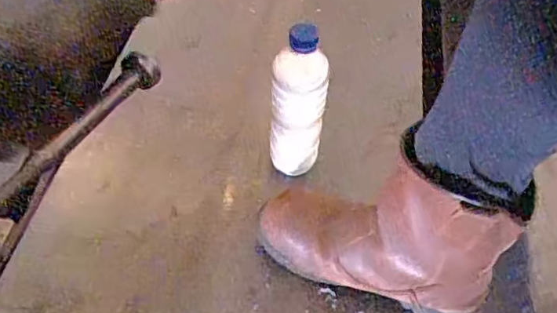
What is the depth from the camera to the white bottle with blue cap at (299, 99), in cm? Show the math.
Edges: (302, 22), (297, 176)
Real span parallel to the image plane ≈ 18.5 cm
Span in the image = √((302 − 297)² + (176 − 22)²) = 154 px
Focal length ≈ 560 px
Depth = focal length × real span ÷ span in the image = 560 × 18.5 ÷ 154 = 67.3 cm
